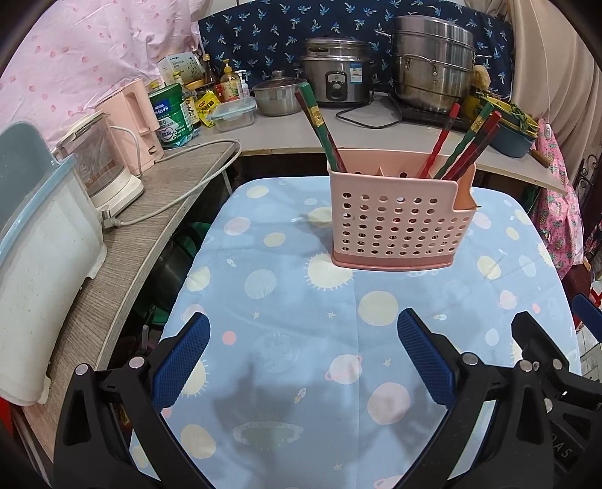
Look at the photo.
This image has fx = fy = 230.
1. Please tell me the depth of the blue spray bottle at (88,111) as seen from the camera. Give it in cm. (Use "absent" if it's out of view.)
absent
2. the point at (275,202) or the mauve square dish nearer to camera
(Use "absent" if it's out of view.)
absent
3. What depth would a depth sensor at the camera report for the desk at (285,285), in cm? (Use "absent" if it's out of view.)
30.7 cm
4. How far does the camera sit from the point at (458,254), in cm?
30.1 cm
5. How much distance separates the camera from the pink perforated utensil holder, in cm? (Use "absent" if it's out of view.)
24.5 cm
